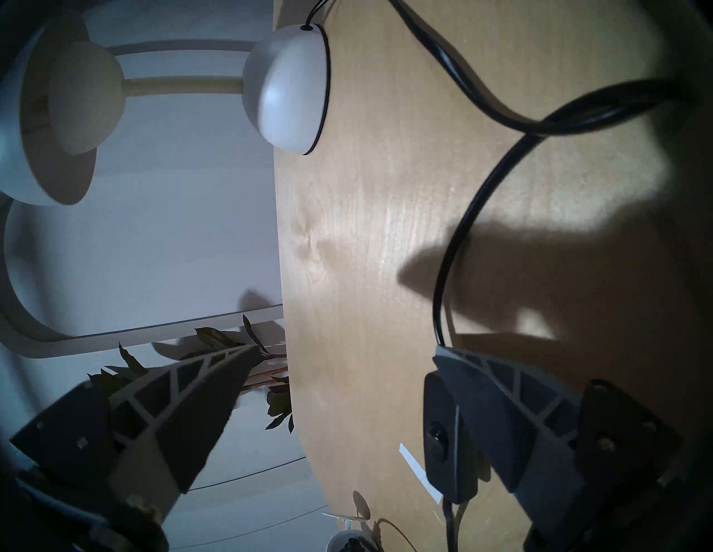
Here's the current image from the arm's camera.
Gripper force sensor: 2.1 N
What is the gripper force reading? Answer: 2.1 N
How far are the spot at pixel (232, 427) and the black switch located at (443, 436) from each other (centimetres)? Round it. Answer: 190 cm
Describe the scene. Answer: A dark two-fingered gripper reaches over a light wooden surface with a black cable and an inline switch on it. A white lamp with a domed shade stands near the edge, and green leaves are visible beyond it. The view appears turned sideways, with a pale wall on the left.
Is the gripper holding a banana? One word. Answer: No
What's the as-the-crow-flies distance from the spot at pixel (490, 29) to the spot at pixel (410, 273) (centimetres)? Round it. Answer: 11 cm
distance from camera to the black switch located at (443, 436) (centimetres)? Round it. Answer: 11 cm
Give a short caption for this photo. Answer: Gripper over a wooden desk
